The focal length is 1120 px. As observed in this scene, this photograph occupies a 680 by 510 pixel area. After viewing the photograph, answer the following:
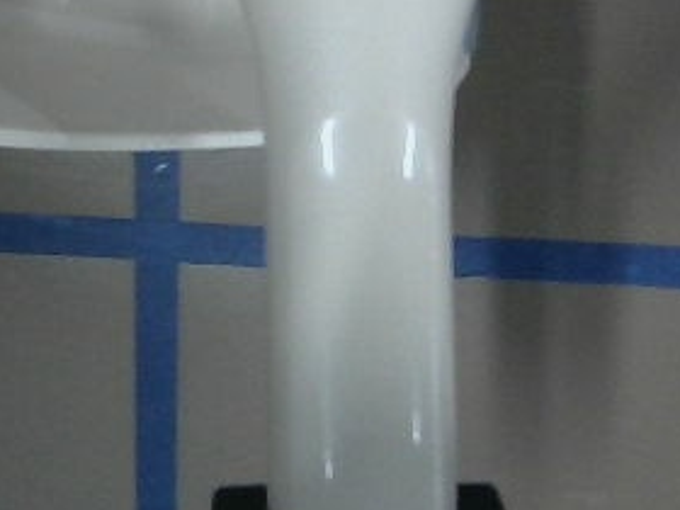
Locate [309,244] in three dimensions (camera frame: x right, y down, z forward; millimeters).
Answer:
(-4, -1, 132)

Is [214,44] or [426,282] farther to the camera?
[214,44]

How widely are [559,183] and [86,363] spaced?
11.4 centimetres

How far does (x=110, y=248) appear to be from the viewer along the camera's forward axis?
24.7cm

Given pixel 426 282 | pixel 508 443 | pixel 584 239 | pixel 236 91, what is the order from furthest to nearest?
pixel 508 443, pixel 584 239, pixel 236 91, pixel 426 282

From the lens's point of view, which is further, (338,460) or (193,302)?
(193,302)

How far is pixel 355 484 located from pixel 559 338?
129 mm

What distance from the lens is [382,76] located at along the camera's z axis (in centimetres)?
12.8

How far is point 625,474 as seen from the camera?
0.27 m

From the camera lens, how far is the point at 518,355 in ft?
0.84

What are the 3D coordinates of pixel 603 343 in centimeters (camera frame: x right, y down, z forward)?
(5.8, 1.9, 25.3)

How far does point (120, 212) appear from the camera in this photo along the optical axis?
24.4cm

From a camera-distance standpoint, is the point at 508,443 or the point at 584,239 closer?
the point at 584,239

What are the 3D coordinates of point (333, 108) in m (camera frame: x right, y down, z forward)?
(-0.001, -0.017, 0.129)

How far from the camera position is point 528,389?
25.8cm

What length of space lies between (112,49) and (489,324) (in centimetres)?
10.4

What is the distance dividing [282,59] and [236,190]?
0.11 m

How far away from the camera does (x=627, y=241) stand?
0.795ft

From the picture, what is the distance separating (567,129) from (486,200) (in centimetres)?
2.2

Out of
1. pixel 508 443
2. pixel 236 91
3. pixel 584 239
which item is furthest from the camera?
pixel 508 443

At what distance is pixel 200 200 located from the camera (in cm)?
24.2

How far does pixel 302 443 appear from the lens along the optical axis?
134mm
